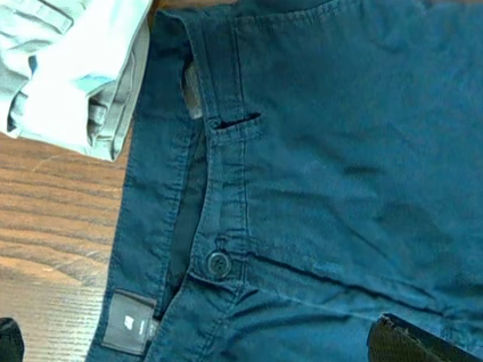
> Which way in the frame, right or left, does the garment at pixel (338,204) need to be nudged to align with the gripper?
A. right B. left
B.
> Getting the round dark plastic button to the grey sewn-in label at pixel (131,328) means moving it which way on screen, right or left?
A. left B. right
A.
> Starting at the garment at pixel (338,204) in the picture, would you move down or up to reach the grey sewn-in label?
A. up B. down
B.
